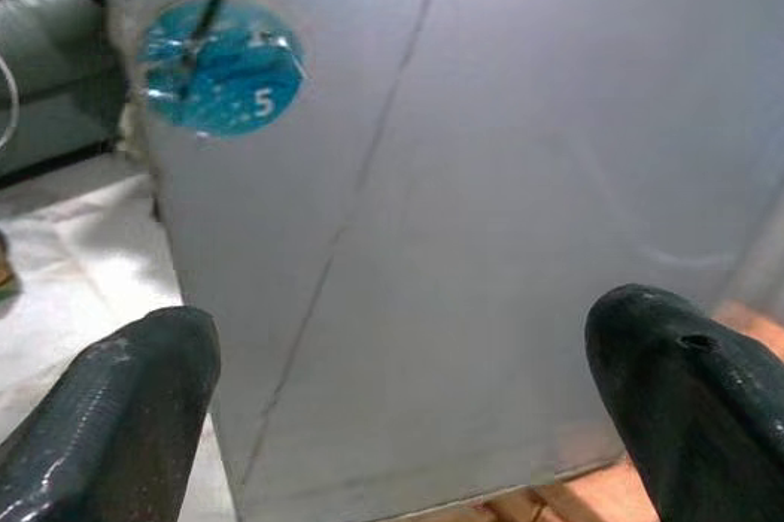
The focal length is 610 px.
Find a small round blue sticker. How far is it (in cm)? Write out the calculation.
Position in the image: (246, 78)
Edges: (143, 62), (303, 76)
Span in the image = sqrt((303 - 143)**2 + (76 - 62)**2) = 161 px
True span ~ 7.1 cm
Depth = focal length * true span / span in the image = 610 * 7.1 / 161 = 26.9 cm
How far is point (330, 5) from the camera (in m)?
0.269
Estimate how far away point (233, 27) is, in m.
0.264
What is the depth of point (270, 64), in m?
0.279
